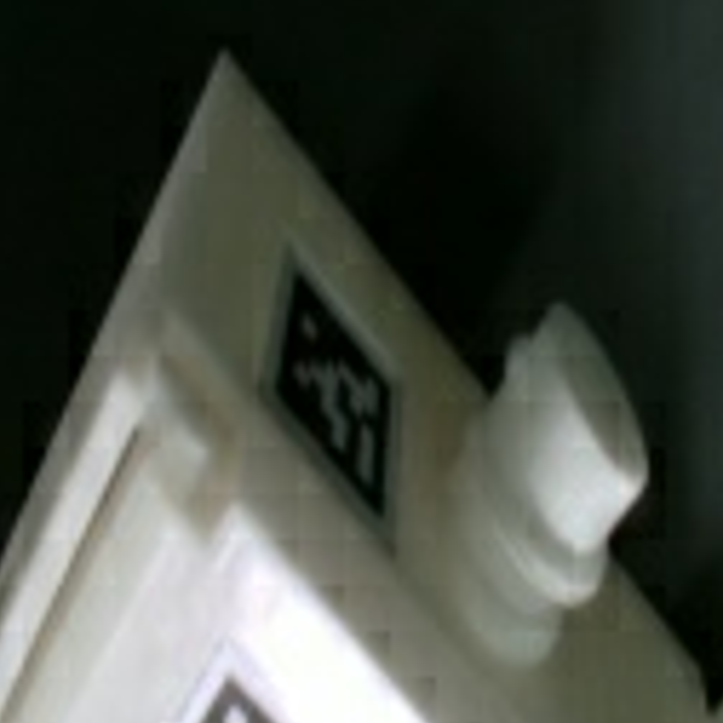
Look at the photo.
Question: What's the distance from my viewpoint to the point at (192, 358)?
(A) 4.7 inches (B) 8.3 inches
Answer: A

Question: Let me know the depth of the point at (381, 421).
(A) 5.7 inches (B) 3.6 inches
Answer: A

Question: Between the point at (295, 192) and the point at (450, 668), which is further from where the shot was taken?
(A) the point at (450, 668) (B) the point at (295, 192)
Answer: B

